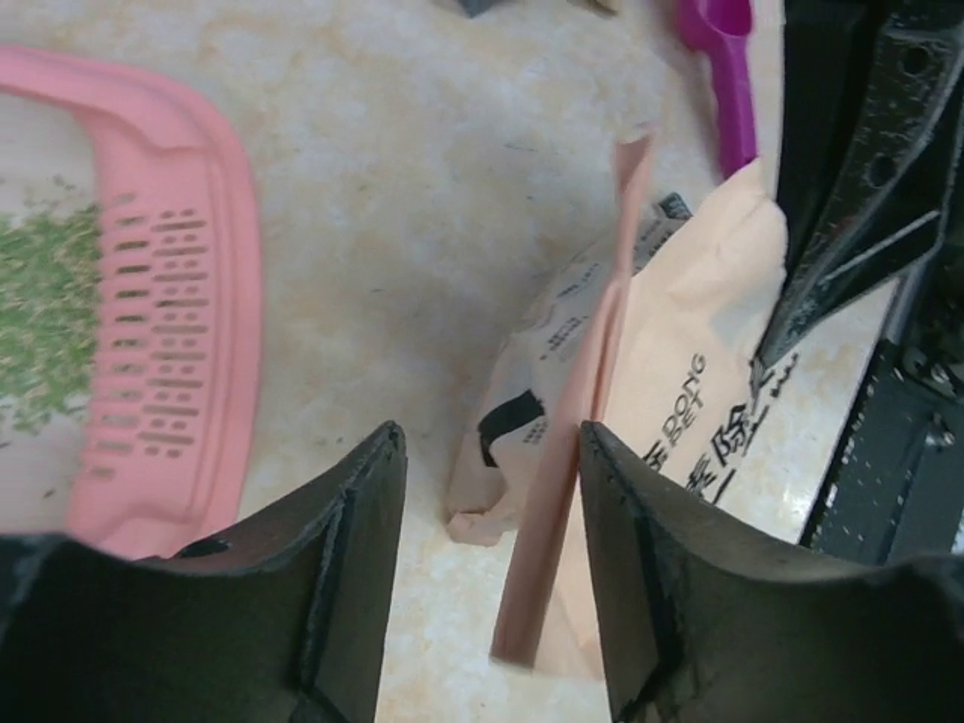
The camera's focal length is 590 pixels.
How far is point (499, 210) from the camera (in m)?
0.423
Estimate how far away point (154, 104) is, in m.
0.283
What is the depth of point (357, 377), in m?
0.383
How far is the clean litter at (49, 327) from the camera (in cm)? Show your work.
Actual span ≈ 12.4 cm
Edge pixels: (49, 214), (49, 420)
Span in pixels = 420 − 214 = 206 px
Distance = focal length × actual span ÷ span in pixels = 590 × 12.4 ÷ 206 = 35.5 cm
